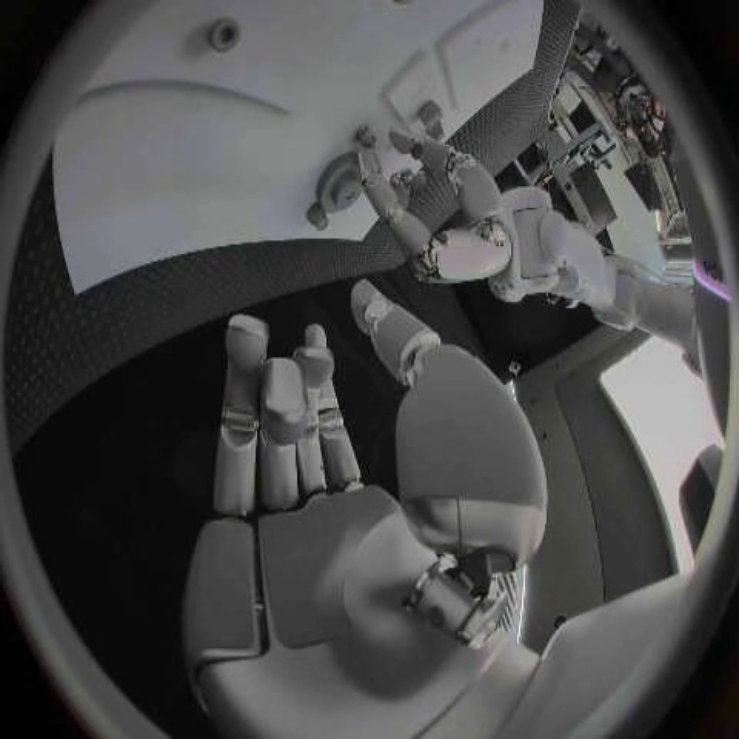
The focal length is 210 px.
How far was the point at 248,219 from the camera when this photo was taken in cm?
15.2

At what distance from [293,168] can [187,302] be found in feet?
0.51

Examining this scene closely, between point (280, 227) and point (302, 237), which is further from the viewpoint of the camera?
point (302, 237)

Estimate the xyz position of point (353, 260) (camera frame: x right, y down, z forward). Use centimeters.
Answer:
(-2.4, -19.5, 44.6)

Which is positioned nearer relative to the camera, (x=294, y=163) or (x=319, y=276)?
(x=294, y=163)

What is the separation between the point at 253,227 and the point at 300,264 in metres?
0.13

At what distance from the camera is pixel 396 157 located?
0.21 metres

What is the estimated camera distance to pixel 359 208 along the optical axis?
27.1 cm

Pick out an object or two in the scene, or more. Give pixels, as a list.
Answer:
- board [185, 171]

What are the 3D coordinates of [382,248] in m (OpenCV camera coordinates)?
(0.049, -0.251, 0.507)

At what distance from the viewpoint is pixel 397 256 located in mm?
681

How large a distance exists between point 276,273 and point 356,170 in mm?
157

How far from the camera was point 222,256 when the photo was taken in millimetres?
165

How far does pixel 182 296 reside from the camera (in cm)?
15.7

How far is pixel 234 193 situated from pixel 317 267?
9.10 inches

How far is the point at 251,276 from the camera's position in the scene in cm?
22.9

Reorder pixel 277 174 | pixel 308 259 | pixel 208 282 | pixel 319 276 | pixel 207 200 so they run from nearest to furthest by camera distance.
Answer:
pixel 207 200 → pixel 277 174 → pixel 208 282 → pixel 308 259 → pixel 319 276

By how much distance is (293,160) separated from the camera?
0.13 meters
